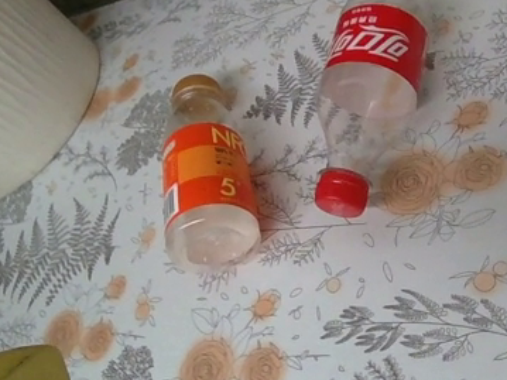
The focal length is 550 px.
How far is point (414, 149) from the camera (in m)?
0.350
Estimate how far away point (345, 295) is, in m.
0.322
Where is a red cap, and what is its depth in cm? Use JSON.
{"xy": [341, 194], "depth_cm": 30.7}
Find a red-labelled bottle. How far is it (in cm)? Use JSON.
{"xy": [376, 60], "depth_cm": 32.4}
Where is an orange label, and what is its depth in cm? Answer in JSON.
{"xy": [206, 168], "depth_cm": 34.2}
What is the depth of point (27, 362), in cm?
8.3
